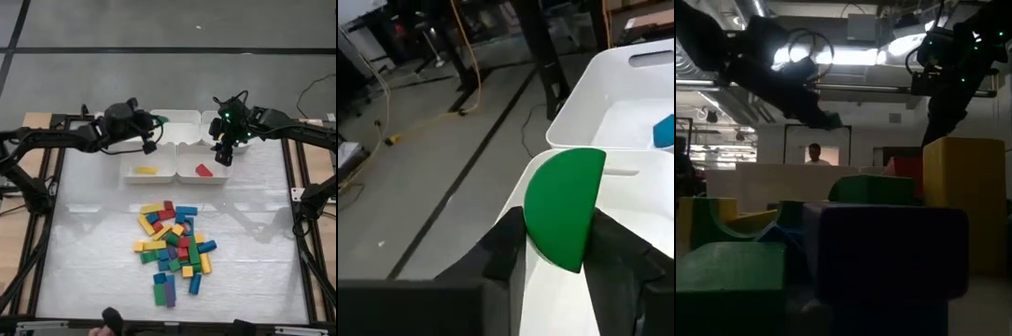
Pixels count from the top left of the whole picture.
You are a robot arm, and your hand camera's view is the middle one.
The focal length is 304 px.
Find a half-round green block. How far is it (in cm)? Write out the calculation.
Location: (565, 207)
Edges: (547, 260), (571, 150)
Apparent span = sqrt((571 - 547)**2 + (260 - 150)**2) = 113 px
True span ~ 3.6 cm
Depth = focal length * true span / apparent span = 304 * 3.6 / 113 = 9.7 cm
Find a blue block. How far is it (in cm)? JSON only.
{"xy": [672, 129], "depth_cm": 32.8}
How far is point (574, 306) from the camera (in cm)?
26.4
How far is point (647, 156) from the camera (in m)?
0.26
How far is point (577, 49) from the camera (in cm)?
258.6
